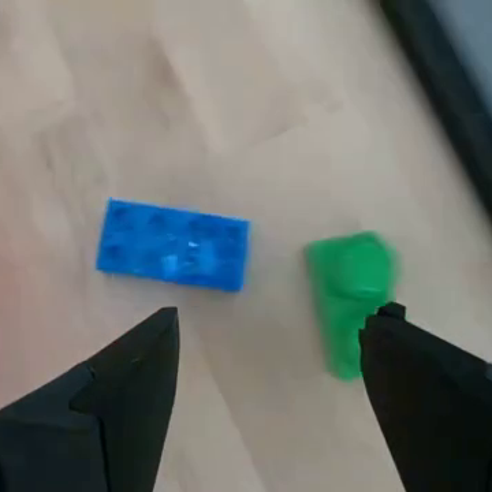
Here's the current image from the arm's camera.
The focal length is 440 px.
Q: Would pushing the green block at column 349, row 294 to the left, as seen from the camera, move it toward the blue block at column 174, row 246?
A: yes
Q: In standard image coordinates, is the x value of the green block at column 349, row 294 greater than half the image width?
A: yes
